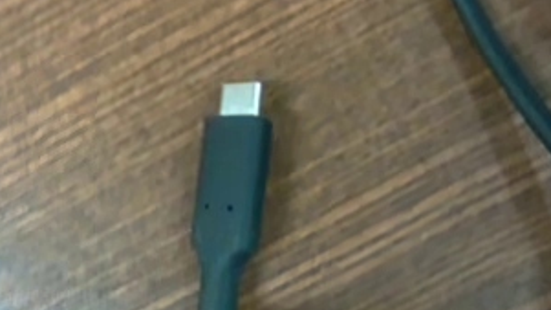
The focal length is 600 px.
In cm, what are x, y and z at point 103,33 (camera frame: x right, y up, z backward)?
(-3.6, 2.5, -11.9)

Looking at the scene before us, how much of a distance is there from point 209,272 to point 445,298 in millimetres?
40

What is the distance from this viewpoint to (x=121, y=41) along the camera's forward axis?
11.8 cm

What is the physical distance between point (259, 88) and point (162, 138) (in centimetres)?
2.1

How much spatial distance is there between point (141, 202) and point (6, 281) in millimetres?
30

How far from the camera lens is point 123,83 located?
116mm

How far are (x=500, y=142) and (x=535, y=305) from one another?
2.8cm

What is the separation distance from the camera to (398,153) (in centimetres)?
10.9

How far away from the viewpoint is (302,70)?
11.4cm

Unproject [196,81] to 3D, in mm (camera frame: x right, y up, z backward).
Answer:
(-16, 14, -115)

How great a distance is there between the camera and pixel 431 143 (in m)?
0.109

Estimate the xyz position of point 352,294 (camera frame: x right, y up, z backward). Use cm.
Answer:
(1.3, -2.4, -10.4)

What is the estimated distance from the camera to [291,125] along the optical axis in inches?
4.39

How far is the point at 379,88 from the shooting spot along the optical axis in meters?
0.112

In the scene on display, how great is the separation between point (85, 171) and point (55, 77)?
0.069 feet

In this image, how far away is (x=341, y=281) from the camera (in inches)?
4.12

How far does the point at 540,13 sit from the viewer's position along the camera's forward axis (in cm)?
11.3
